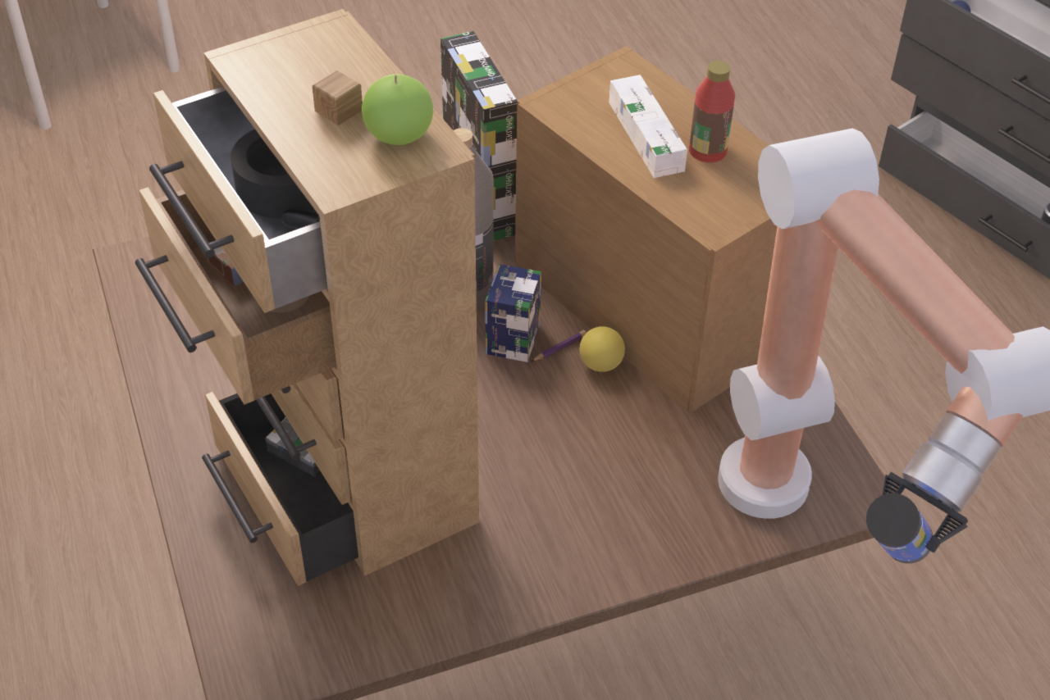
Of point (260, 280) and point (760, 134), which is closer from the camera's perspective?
point (260, 280)

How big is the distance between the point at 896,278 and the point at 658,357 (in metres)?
0.55

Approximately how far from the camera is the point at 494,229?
2407 mm

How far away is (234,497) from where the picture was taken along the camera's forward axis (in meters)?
1.98

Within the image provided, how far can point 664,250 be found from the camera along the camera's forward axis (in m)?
2.04

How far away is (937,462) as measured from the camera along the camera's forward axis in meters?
1.67

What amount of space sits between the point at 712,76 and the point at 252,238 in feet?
2.43

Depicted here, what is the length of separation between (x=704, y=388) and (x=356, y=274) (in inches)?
28.63

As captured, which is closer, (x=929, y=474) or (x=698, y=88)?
(x=929, y=474)

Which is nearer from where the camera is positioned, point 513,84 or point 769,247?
point 769,247

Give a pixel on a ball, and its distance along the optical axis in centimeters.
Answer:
[602, 349], 218.9 centimeters

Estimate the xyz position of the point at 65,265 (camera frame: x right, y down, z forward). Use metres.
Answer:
(-1.068, -0.195, 3.507)

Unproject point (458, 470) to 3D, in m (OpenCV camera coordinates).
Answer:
(-0.086, 0.154, 1.938)

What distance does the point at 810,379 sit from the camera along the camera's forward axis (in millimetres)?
1907

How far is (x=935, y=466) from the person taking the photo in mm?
1672

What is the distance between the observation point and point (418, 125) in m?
1.56

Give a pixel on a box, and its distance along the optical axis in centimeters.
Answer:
(513, 312), 217.8 centimeters

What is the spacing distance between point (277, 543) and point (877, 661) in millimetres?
1340

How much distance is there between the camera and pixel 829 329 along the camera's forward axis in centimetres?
340.4
